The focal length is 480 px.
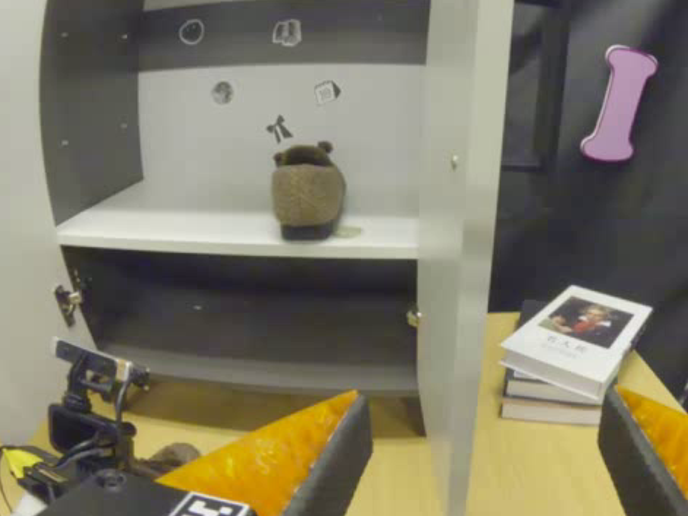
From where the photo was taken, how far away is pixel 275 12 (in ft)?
2.107

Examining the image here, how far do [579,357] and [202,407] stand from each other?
572mm

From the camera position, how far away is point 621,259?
98.7 cm

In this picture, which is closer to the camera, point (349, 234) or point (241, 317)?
point (349, 234)

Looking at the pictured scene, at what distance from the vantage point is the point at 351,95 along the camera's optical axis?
0.688 metres

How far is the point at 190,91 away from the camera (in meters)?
0.702

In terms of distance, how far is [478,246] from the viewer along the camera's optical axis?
0.211m

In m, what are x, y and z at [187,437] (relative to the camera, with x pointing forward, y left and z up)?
(0.600, 0.241, -0.287)

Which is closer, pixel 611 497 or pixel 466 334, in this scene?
pixel 466 334

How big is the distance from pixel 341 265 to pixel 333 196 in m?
0.290

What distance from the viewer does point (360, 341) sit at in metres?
0.625

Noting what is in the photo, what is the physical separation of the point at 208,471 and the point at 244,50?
0.721 m

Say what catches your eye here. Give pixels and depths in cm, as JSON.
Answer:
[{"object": "fuzzy brown shoe", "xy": [308, 193], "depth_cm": 49.0}]

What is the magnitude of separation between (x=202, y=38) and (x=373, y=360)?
0.612m

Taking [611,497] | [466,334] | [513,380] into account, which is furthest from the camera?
[513,380]

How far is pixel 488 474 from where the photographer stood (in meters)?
0.511

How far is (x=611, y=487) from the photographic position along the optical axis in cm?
44.4

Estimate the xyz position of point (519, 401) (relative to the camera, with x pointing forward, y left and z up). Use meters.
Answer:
(0.605, -0.236, -0.238)
